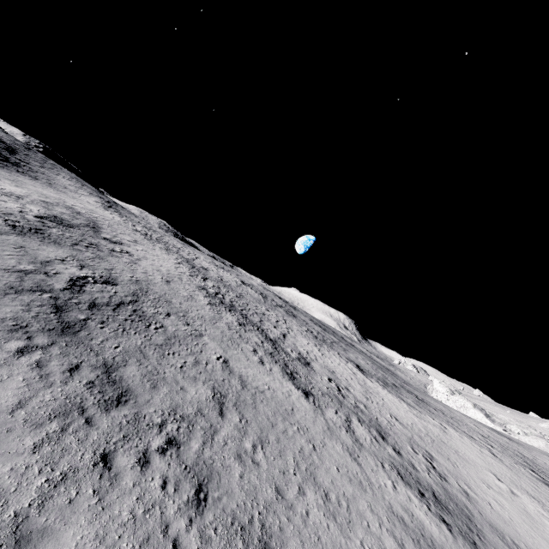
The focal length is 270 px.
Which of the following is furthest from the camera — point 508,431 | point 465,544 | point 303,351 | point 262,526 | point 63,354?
point 508,431

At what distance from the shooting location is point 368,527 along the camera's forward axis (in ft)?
33.6

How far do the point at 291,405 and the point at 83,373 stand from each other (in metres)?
10.7

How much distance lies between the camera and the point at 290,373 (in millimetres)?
20641

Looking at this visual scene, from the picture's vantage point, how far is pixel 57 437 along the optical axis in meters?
7.27

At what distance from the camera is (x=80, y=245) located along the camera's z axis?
21.6m

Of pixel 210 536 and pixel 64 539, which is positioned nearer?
pixel 64 539

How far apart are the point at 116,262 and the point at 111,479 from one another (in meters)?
19.2

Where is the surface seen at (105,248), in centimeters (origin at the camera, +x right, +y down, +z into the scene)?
(-1533, -237, 2484)

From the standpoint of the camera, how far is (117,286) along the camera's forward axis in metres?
18.0

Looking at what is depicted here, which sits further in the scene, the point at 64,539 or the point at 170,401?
the point at 170,401

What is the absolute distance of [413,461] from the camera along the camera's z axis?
17.1m

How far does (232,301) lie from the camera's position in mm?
33688

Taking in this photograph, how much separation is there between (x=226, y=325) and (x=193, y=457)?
1433 centimetres

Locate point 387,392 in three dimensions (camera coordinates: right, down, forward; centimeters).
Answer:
(1301, 1360, 3166)

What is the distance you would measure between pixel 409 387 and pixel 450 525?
38.6m

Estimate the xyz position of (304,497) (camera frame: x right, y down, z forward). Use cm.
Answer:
(107, 808, 993)

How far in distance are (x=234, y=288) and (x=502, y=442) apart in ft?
138

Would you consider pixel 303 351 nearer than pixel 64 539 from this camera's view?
No

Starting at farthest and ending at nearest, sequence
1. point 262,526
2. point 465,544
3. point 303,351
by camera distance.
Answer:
point 303,351 > point 465,544 > point 262,526

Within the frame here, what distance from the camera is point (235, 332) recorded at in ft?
74.8

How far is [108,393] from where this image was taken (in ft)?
31.1

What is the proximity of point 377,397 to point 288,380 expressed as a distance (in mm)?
12878
